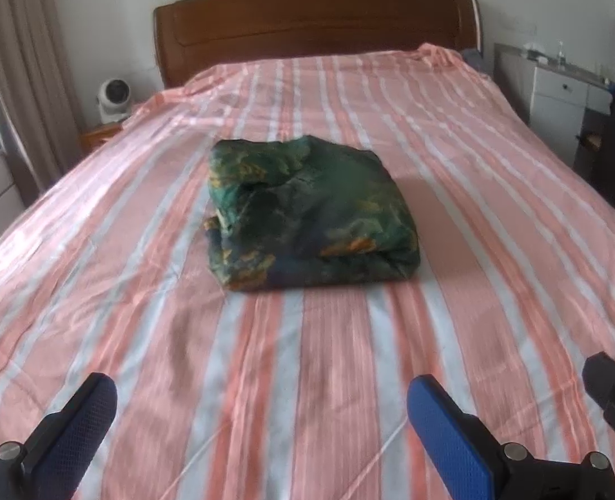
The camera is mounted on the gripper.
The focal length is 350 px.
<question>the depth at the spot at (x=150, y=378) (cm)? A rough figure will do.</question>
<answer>Depth: 35 cm.</answer>
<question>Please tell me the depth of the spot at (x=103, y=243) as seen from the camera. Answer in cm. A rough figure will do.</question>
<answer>Approximately 56 cm.</answer>
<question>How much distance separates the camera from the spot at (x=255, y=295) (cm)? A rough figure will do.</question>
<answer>The spot at (x=255, y=295) sits about 45 cm away.</answer>
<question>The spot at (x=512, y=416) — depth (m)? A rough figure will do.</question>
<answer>Roughly 0.29 m.</answer>
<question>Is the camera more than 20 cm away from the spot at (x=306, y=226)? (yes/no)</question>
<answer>yes</answer>
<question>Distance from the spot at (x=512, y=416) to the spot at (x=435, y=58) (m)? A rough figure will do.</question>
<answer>My estimate is 1.77 m.</answer>
